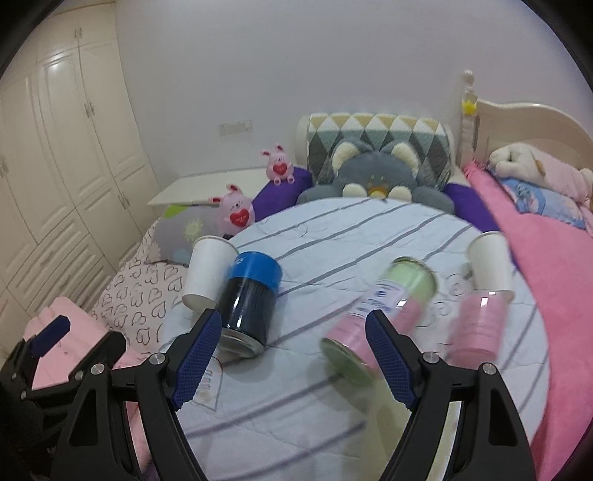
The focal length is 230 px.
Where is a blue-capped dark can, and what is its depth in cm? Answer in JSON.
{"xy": [245, 304], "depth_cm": 22.6}
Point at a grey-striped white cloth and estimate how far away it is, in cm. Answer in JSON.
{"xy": [278, 416], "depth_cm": 18.0}
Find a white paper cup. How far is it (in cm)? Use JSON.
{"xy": [213, 256], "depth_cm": 28.8}
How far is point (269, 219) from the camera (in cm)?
44.3
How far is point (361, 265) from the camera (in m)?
0.32
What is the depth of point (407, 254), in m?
0.32
